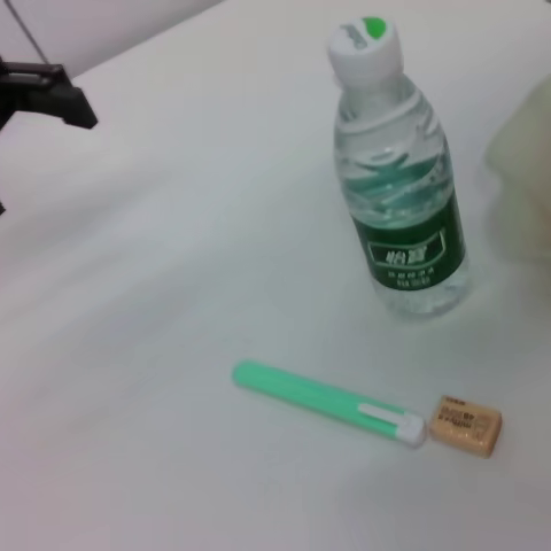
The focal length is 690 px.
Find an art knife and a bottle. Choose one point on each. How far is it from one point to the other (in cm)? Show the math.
Art knife: at (320, 403), depth: about 39.2 cm
Bottle: at (398, 230), depth: about 36.3 cm
Difference in the image plane: about 10.5 cm
Depth difference = 39.2 - 36.3 = 2.9 cm
Straight-line distance = sqrt(difference in the image plane^2 + depth difference^2) = sqrt(10.5^2 + 2.9^2) = 10.9 cm
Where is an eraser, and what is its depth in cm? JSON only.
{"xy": [464, 423], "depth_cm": 35.7}
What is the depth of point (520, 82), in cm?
54.9
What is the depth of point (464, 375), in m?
0.390
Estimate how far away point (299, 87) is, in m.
0.626
